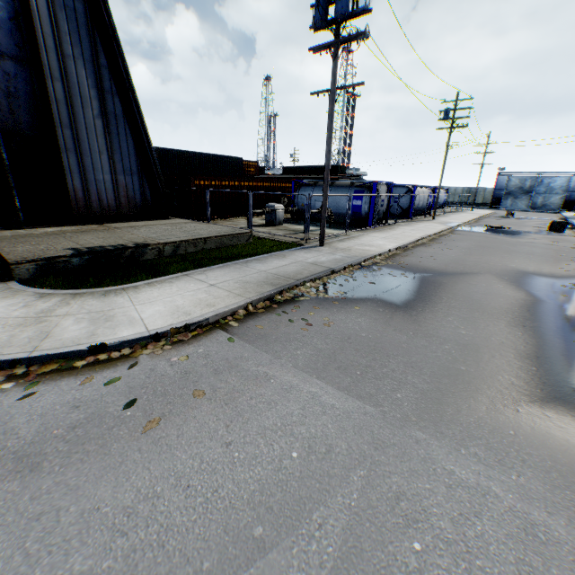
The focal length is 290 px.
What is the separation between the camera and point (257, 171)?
149ft

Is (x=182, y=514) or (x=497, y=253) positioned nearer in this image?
(x=182, y=514)

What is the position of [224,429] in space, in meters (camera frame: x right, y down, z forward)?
(-0.74, 1.65, 3.36)

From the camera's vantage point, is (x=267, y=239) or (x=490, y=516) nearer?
(x=490, y=516)

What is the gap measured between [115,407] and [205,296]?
3347 millimetres

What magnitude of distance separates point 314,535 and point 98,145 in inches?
644

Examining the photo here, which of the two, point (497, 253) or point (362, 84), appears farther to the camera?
point (497, 253)

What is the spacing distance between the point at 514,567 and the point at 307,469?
5.63ft

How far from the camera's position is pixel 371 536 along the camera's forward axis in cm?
236

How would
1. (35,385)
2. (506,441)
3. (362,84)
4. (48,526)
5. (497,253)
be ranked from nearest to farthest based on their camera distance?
(48,526), (506,441), (35,385), (362,84), (497,253)

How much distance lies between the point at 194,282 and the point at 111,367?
11.6 feet

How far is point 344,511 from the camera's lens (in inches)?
100

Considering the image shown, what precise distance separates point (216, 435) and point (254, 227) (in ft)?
50.9

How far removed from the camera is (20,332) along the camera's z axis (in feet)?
16.0

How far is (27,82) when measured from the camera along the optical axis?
36.0 ft

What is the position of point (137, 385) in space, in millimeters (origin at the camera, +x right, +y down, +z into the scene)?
(-2102, 1374, 4016)

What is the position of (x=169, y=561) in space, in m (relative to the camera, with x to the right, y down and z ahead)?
(-0.89, 2.07, 2.16)

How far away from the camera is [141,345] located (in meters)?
4.91

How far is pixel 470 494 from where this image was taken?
2721 mm

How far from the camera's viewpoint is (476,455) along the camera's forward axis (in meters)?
3.13

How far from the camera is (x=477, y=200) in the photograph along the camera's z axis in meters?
54.5

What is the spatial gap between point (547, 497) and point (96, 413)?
488 centimetres

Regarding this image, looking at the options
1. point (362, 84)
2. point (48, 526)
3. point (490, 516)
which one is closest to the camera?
point (48, 526)
